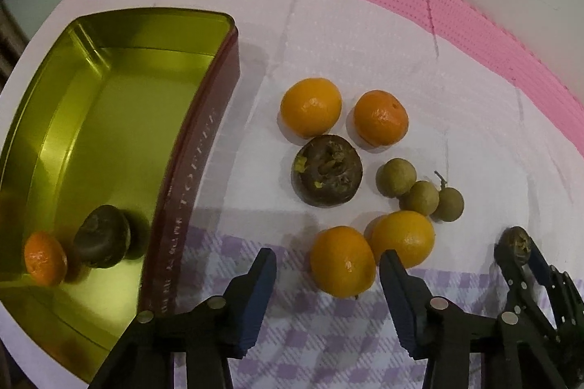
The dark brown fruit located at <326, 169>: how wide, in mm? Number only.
41
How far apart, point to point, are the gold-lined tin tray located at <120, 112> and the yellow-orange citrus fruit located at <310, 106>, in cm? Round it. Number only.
15
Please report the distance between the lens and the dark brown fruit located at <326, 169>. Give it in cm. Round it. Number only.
14
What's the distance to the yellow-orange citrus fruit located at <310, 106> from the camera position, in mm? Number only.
137
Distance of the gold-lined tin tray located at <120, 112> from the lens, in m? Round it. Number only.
0.13
